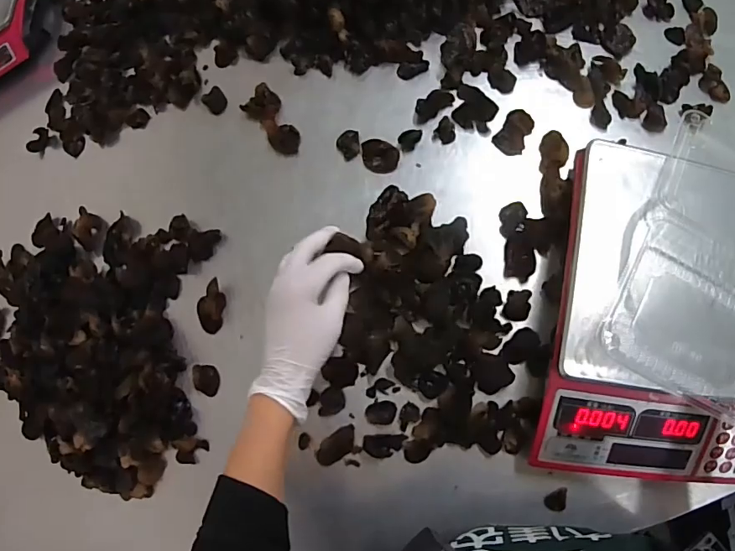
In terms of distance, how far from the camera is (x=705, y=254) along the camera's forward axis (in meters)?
0.389

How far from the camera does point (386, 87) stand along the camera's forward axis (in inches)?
23.79

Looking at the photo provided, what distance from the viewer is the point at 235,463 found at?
39.5 cm

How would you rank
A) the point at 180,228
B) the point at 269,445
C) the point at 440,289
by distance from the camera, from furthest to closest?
the point at 180,228, the point at 440,289, the point at 269,445

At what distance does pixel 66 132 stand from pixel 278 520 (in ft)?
2.125

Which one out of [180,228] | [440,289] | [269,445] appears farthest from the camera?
[180,228]

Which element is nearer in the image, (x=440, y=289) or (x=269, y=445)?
(x=269, y=445)

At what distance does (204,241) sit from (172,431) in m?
0.217

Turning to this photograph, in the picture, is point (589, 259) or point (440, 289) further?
point (440, 289)

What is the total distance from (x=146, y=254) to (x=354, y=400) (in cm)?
30.2

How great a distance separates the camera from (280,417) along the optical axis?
395mm

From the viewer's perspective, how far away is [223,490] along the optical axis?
39.2 centimetres

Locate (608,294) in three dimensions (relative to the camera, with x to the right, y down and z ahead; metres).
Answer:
(0.200, 0.016, 0.398)

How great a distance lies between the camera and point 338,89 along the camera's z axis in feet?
2.028

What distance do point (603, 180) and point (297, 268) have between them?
28.2 cm

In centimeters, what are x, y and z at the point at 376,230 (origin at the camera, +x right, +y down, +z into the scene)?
(0.9, -4.6, 53.5)

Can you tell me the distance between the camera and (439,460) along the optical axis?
1.616 feet

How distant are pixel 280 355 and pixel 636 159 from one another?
0.362 m

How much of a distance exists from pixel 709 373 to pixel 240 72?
2.166 ft

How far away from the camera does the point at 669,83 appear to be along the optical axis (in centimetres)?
52.9

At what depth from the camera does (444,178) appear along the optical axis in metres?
0.559

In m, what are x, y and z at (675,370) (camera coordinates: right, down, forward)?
(0.256, 0.082, 0.372)

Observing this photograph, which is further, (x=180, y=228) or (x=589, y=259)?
(x=180, y=228)
